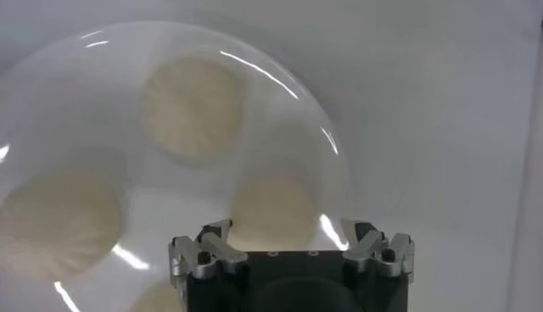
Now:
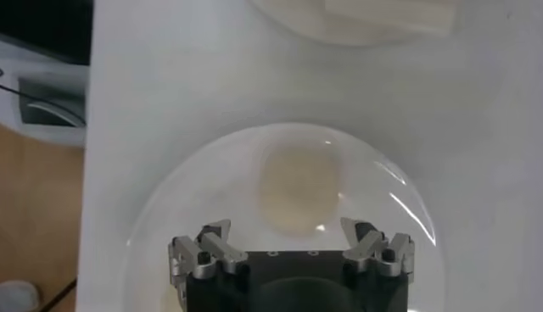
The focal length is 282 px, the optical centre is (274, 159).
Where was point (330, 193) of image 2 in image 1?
[232, 119]
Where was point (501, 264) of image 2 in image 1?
[412, 221]
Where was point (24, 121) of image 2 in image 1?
out of view
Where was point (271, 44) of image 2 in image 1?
out of view
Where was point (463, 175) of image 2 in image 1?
[381, 121]
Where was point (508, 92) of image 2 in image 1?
[431, 43]
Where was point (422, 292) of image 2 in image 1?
[327, 241]
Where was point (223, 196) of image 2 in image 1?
[100, 105]
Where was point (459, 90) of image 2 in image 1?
[384, 31]
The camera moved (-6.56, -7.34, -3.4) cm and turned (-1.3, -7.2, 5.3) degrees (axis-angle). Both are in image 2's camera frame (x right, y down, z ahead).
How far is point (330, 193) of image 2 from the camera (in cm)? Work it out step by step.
Match in image 1: (232, 119)
Lens distortion: small
Without the rotation = (232, 119) rotated by (1.3, 7.2, -5.3) degrees = (264, 115)
Shift in y = 115 - 193 = -78 px
Pixels from centre = 115 - 159 = -44 px
Depth = (focal length * move down - pixels from centre * move ahead) / shift = (282 * (-7.34) - (-44) * (-3.4)) / (-78) = (-2069.88 - 149.6) / (-78) = -2219.48 / (-78) = 28.5 cm
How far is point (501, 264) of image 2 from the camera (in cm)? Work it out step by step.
Match in image 1: (412, 221)
Lens distortion: small
Without the rotation = (412, 221) rotated by (1.3, 7.2, -5.3) degrees = (464, 203)
Shift in y = 203 - 264 = -61 px
Pixels from centre = 203 - 159 = 44 px
Depth = (focal length * move down - pixels from centre * move ahead) / shift = (282 * (-7.34) - 44 * (-3.4)) / (-61) = (-2069.88 - (-149.6)) / (-61) = -1920.28 / (-61) = 31.5 cm
